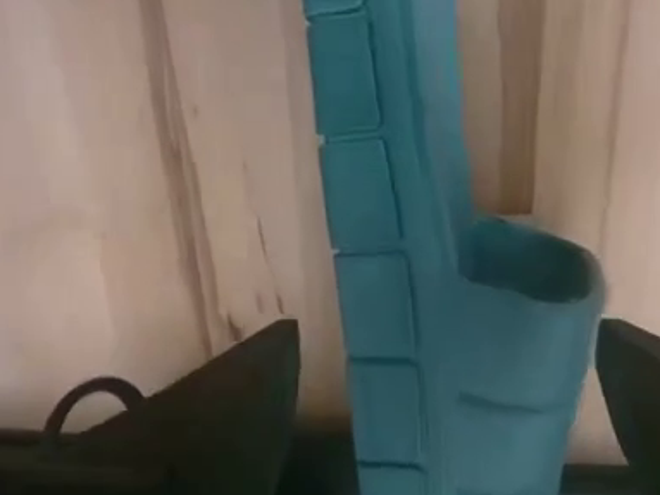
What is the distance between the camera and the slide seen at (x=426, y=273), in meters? 0.13
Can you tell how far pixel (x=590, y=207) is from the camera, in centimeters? 20
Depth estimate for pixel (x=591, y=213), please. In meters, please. 0.20
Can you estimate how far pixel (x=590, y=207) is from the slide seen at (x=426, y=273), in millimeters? 109
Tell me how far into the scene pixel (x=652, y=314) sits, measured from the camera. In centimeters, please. 21
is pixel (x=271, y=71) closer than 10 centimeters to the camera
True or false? False
